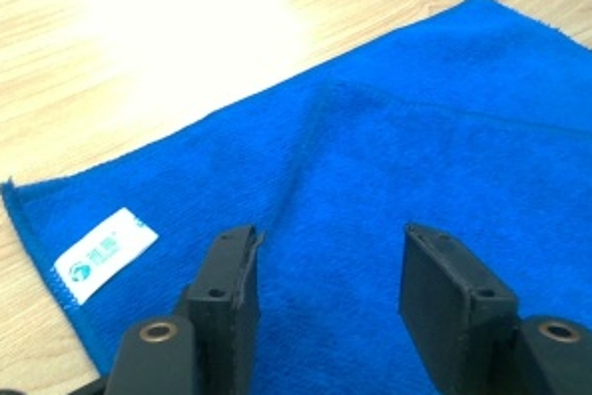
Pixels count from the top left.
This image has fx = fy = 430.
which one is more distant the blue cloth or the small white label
blue cloth
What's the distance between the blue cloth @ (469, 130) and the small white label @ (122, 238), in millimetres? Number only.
164
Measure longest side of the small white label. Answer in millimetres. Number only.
34
